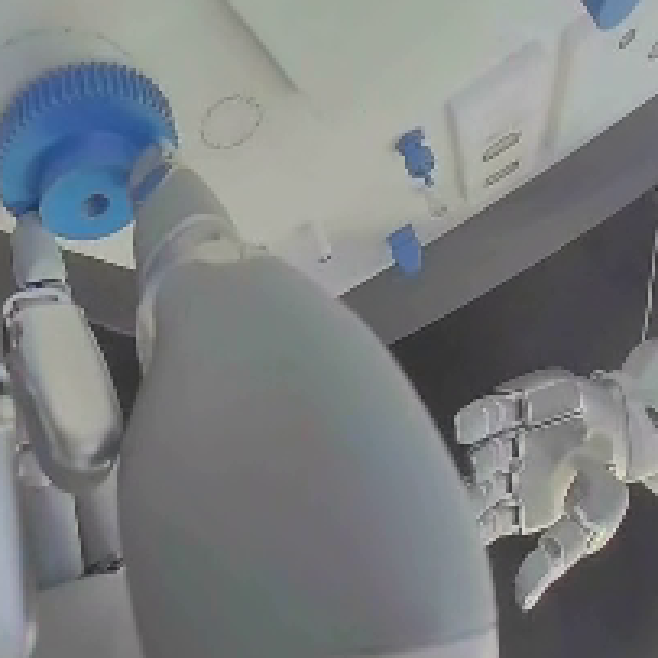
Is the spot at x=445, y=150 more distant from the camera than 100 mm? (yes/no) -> Yes
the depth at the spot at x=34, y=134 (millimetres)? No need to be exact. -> ~91 mm
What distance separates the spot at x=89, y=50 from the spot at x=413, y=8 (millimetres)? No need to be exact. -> ~94 mm
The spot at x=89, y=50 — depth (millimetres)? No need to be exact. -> ~93 mm
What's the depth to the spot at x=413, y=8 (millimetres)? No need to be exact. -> ~121 mm
